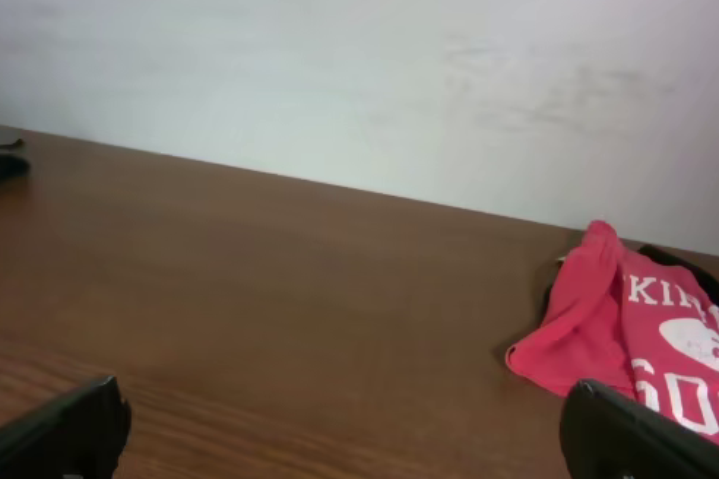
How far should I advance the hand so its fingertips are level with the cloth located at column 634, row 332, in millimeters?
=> 227 mm.
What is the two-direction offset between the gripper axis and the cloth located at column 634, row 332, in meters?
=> Shift 0.22 m to the right and 0.15 m down.
